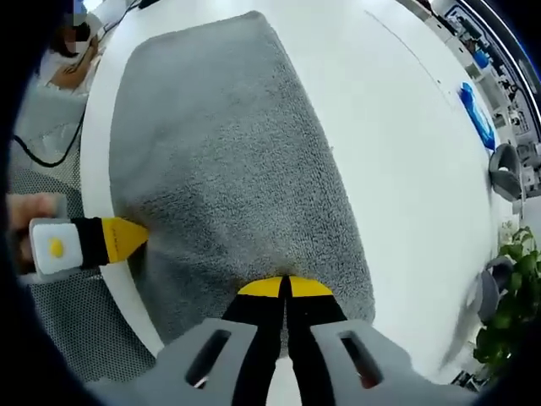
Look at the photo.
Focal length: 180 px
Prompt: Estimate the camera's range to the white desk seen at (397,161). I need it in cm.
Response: Approximately 14.3 cm

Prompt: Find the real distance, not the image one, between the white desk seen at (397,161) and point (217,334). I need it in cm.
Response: Approximately 18.8 cm

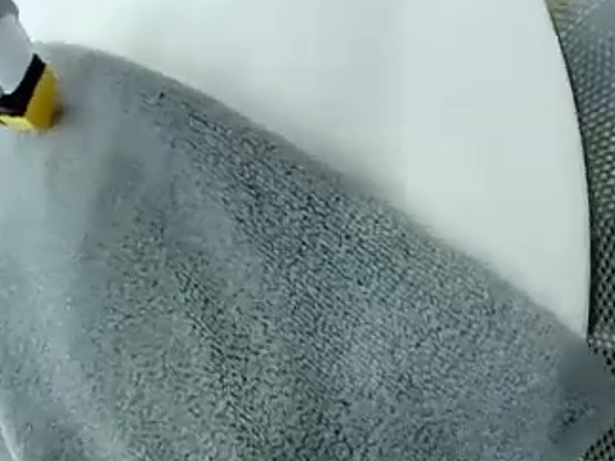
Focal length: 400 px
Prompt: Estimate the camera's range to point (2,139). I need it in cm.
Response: Approximately 18.7 cm

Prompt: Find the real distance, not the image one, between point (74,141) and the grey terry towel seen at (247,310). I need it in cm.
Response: Approximately 11.6 cm

